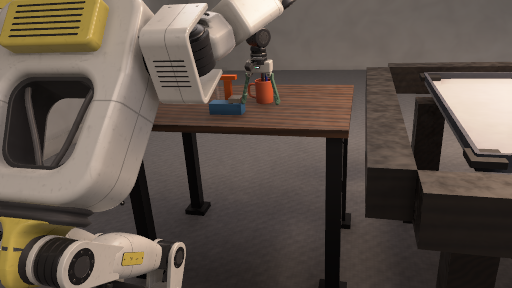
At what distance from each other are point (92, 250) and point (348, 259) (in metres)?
1.387

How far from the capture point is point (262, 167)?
2.991m

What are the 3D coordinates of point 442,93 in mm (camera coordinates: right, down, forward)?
(824, -223, 1752)

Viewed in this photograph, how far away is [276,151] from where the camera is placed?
10.717 feet

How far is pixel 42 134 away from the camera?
3.344ft

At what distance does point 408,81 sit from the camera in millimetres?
2183

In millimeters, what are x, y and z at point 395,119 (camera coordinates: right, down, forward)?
(476, -84, 1354)

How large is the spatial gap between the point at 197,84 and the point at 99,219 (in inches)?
72.93

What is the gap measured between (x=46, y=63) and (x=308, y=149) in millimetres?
2543

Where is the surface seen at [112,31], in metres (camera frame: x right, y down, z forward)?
(-0.320, -0.251, 0.884)

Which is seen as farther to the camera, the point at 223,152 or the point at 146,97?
the point at 223,152

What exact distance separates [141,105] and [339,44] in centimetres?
557.6

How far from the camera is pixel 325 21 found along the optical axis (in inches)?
236.46

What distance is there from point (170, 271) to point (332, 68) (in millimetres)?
5467

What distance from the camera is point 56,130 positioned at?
356.8cm

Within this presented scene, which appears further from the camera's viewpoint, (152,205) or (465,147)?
(152,205)

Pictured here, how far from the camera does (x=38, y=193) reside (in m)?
0.818

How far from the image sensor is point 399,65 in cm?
220.3

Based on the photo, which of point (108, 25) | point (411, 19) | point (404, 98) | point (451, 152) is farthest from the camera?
point (411, 19)

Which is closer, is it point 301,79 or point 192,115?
point 192,115

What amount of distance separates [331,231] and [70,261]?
1029 millimetres

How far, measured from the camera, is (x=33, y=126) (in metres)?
0.928

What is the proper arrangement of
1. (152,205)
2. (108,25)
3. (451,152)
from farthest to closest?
(451,152) → (152,205) → (108,25)
